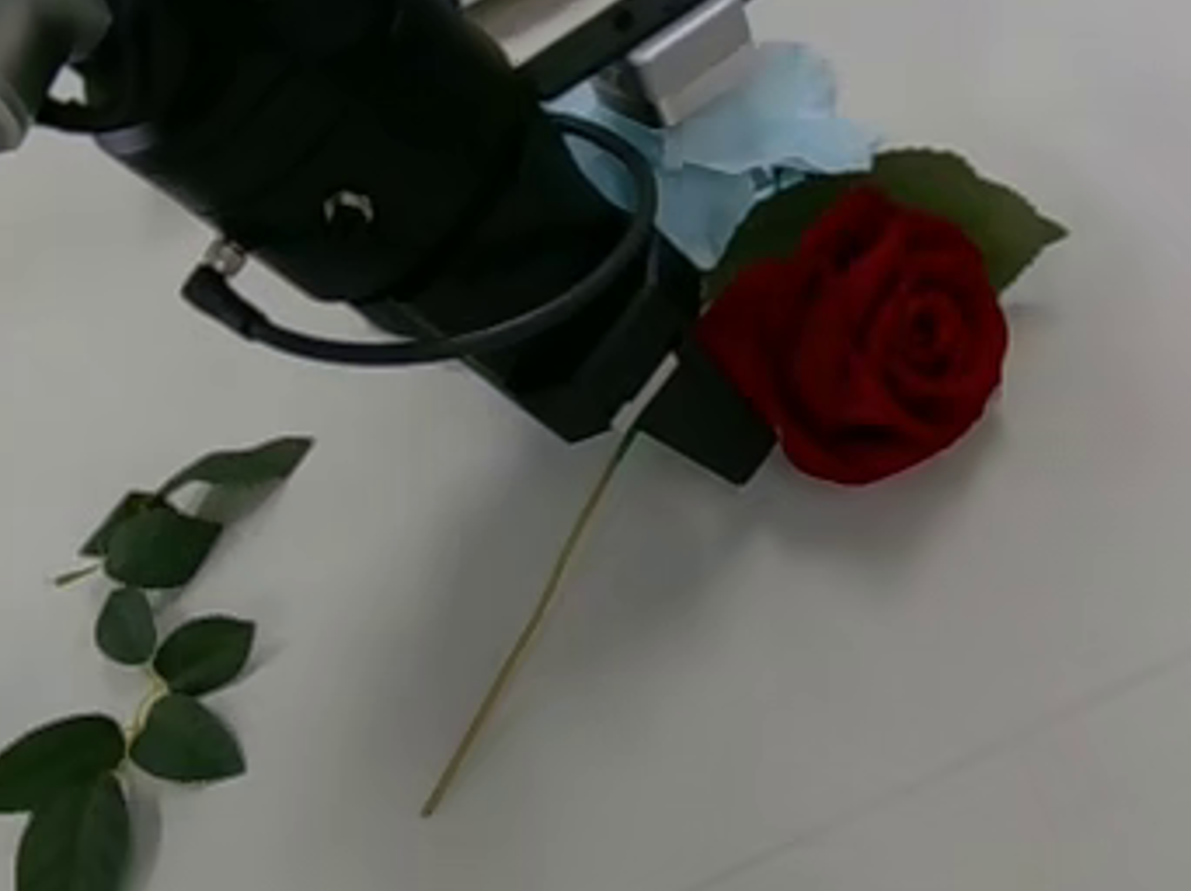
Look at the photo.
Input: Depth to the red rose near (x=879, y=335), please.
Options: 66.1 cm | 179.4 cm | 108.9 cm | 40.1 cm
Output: 40.1 cm
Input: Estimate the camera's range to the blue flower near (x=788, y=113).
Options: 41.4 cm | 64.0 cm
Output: 41.4 cm
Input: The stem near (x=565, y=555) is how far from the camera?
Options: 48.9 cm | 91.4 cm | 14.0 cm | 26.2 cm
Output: 48.9 cm
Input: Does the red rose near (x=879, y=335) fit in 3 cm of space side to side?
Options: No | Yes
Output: No
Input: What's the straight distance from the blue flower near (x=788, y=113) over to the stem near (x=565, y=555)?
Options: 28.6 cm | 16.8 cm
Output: 16.8 cm
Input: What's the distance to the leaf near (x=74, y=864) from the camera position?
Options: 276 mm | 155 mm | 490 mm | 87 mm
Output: 490 mm
